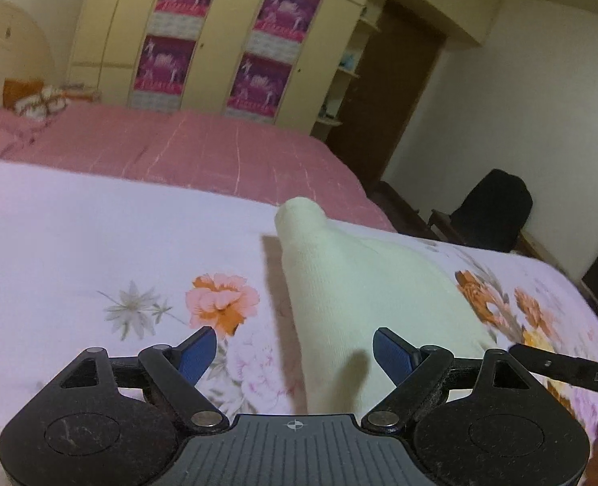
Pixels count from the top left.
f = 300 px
Distance of the pink bed cover at 195,146 from the lens?
1.09m.

Distance of the black chair at 493,211 from the lens?
1.88m.

Distance of the point at 244,175 from the lens?
1.02m.

